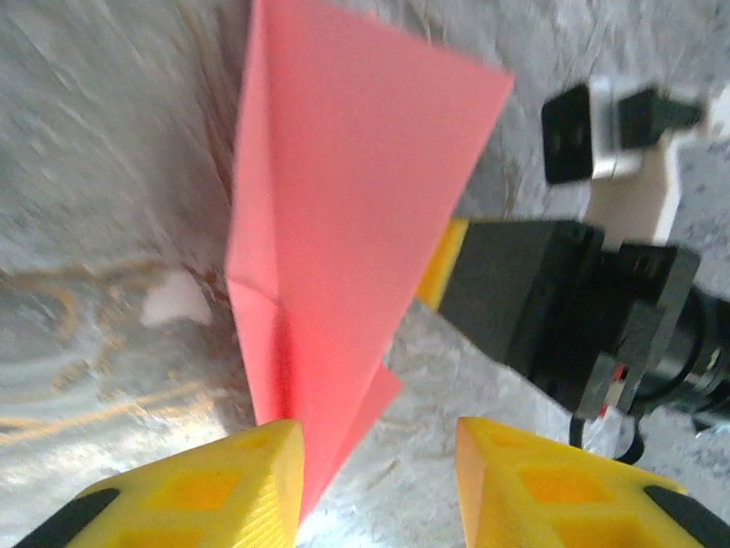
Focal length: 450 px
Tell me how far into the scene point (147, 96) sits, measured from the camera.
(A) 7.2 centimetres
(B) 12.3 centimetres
(B) 12.3 centimetres
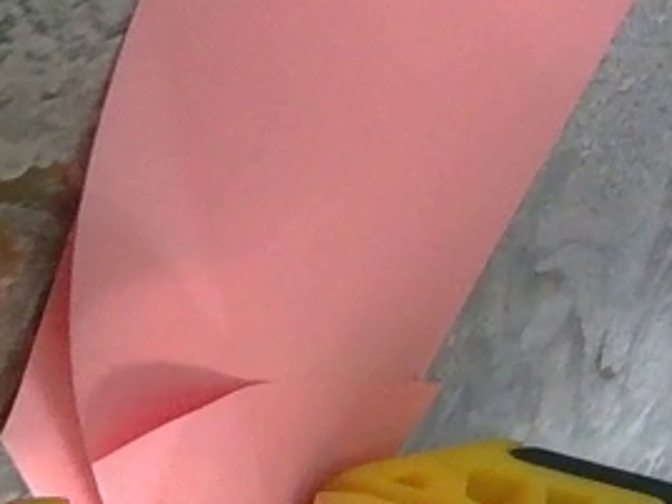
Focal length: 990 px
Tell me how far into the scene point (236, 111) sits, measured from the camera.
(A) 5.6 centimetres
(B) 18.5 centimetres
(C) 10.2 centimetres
(C) 10.2 centimetres
